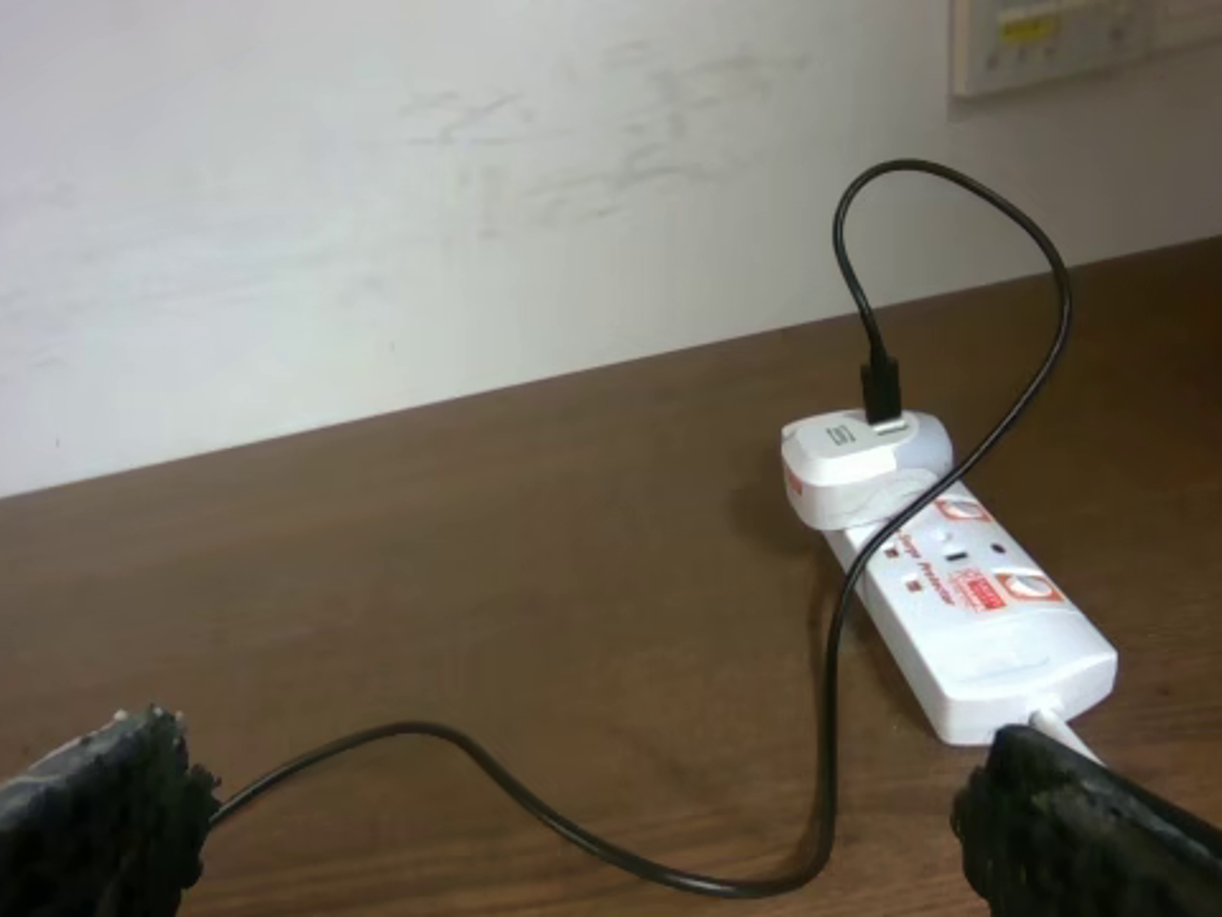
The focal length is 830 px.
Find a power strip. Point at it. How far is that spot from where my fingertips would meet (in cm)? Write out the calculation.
Where the fingertips would meet: pixel (589, 759), depth ~ 9.5 cm
Power strip: pixel (1001, 653), depth ~ 28.5 cm
Ahead = object depth - fingertip depth = 28.5 - 9.5 = 19.0 cm
Right of the fingertips ~ 14.2 cm
Down from the fingertips ~ 3.4 cm
Distance = sqrt(ahead**2 + right**2 + down**2) = sqrt(19.0**2 + 14.2**2 + 3.4**2) = 24.0 cm
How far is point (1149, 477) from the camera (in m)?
0.394
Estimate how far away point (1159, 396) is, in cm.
45.5
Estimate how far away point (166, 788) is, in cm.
8.8
